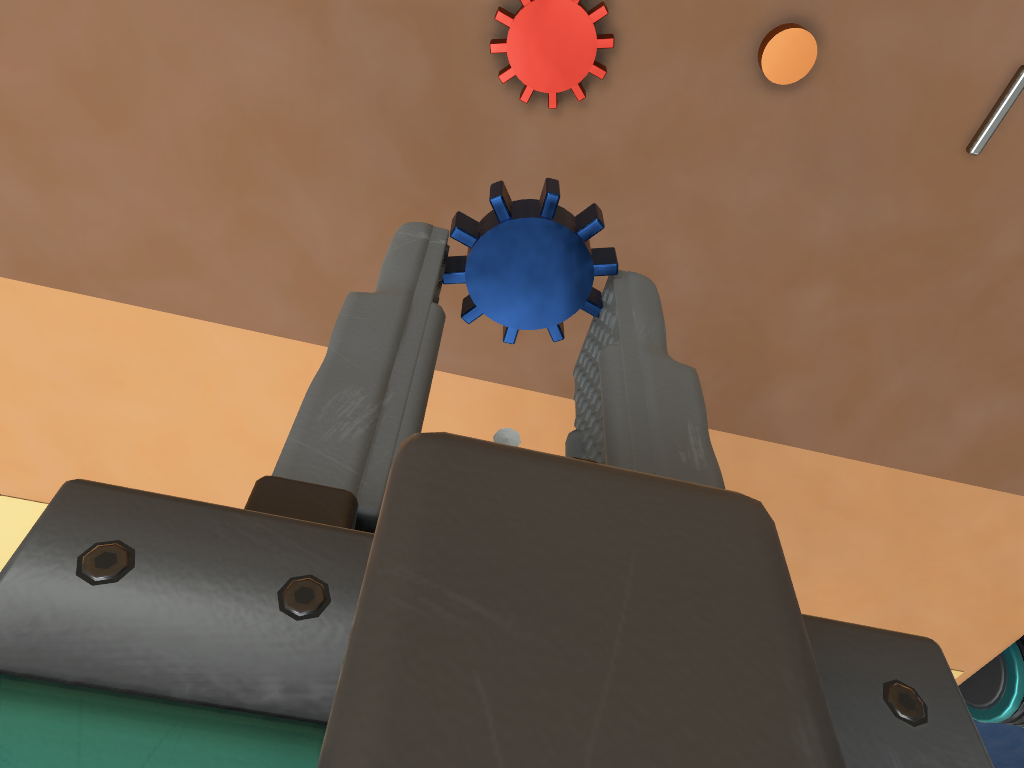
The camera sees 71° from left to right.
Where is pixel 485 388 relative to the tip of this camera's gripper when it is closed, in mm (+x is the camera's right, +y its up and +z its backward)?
(-15, -20, -234)

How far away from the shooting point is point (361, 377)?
105mm

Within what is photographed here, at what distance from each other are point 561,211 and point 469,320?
29 mm

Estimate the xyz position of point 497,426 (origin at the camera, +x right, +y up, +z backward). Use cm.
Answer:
(-0.8, -2.4, -40.9)

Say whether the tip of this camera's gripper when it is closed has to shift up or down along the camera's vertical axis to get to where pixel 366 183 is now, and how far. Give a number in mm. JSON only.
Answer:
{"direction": "up", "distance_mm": 71}

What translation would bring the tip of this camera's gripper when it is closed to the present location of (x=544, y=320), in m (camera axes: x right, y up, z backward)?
(0.006, -0.005, 0.008)

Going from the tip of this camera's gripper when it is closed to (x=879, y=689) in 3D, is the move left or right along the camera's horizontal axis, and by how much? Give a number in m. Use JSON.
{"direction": "right", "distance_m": 0.037}

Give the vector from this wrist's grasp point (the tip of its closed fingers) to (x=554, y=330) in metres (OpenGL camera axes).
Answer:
(0.008, -0.006, 0.005)

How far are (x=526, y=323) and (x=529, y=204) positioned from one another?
0.025 meters

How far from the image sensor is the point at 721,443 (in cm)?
40.8

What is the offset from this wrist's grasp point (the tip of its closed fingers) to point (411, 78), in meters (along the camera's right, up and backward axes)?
(-0.041, 0.104, -0.131)

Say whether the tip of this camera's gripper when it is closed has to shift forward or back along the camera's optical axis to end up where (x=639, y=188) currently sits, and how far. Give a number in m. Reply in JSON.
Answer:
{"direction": "forward", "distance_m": 0.156}

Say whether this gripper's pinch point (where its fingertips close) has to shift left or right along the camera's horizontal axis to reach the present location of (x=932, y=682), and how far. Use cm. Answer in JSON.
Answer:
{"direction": "right", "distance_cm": 4.3}

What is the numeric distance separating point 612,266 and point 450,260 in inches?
1.29

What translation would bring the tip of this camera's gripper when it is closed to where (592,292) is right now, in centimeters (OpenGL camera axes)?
(1.6, 0.1, 0.6)

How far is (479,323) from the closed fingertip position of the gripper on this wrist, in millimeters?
207

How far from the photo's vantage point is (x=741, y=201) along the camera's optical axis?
315mm

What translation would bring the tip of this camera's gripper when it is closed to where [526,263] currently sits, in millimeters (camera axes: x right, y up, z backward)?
(2, 6, 16)

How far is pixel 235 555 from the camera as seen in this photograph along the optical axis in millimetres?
68

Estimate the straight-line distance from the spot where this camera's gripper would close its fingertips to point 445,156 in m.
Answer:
0.173
